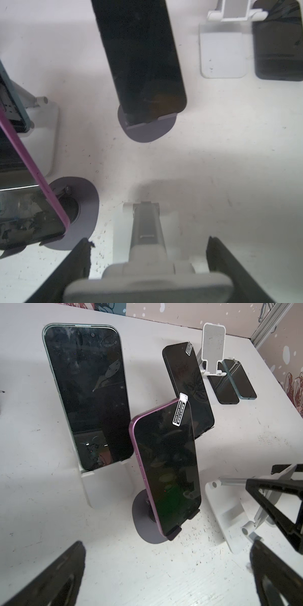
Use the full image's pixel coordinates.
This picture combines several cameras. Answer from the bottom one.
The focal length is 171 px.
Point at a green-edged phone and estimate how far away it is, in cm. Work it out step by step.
Position in the image: (87, 394)
Edge pixels: (61, 400), (125, 381)
Apparent span = sqrt((125 - 61)^2 + (400 - 381)^2) = 67 px
Physical span ≈ 7.0 cm
Depth = focal length * physical span / apparent span = 171 * 7.0 / 67 = 17.9 cm
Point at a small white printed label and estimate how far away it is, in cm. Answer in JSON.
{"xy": [180, 409], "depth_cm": 17.1}
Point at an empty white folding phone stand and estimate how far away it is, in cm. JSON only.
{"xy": [224, 512], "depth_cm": 28.6}
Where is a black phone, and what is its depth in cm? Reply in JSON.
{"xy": [187, 387], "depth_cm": 29.1}
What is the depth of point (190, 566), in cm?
26.3
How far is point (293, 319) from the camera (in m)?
0.622
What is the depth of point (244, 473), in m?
0.381
